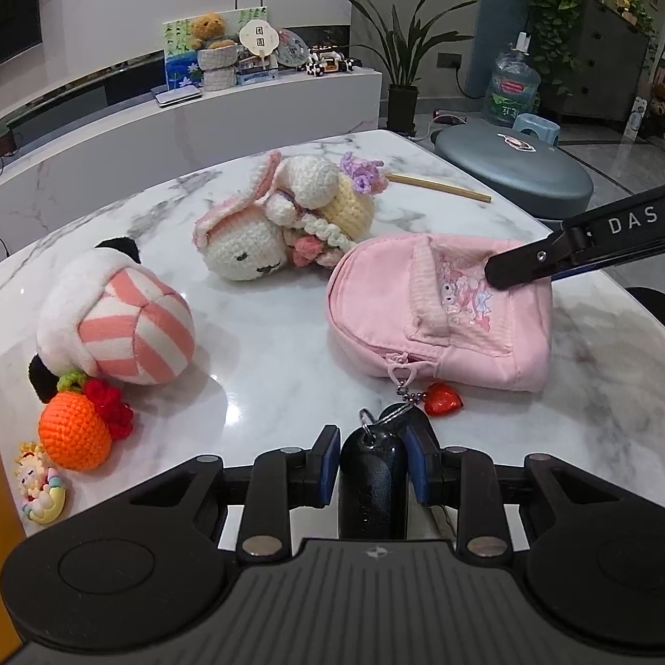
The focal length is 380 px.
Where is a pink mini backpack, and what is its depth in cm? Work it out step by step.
Pixel: (412, 304)
Edges: (327, 304), (550, 316)
Apparent size = √((550 - 327)² + (316 - 304)²) = 223 px
Physical size ≈ 11.3 cm
Depth = focal length · physical size / apparent size = 380 · 11.3 / 223 = 19.3 cm
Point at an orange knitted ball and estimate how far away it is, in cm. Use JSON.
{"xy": [72, 432], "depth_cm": 13.5}
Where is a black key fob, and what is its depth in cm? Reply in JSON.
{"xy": [372, 457], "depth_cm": 12.7}
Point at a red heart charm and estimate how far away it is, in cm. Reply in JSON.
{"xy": [443, 399], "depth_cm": 19.6}
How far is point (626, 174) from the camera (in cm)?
164.4
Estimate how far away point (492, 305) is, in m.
0.19
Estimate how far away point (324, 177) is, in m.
0.21
